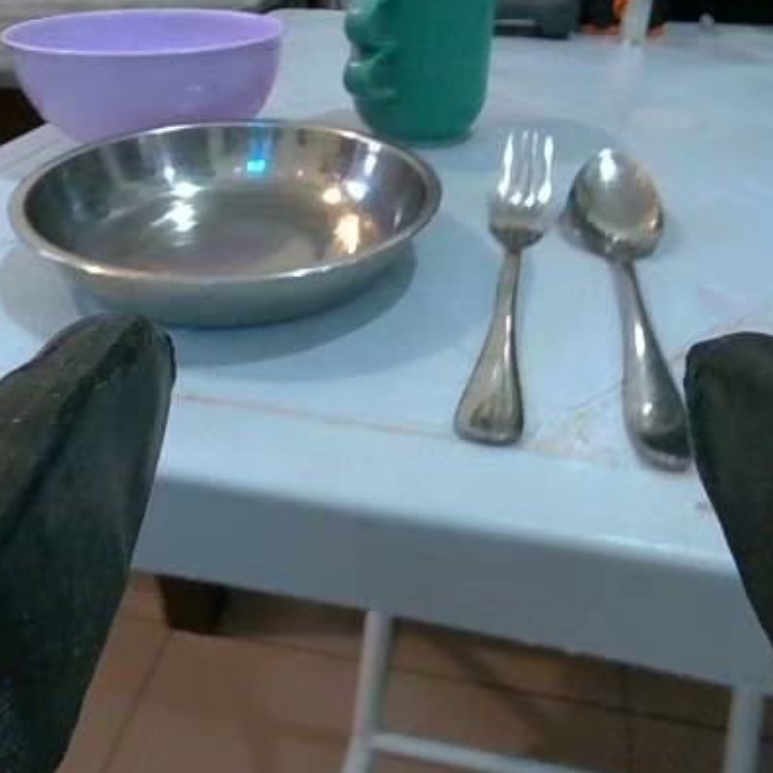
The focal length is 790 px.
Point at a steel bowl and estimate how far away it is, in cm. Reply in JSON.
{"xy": [250, 222], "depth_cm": 33.0}
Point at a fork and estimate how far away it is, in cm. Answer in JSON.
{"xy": [487, 413], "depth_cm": 22.5}
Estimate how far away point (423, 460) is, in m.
0.211
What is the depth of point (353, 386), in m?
0.240
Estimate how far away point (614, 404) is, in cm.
23.4
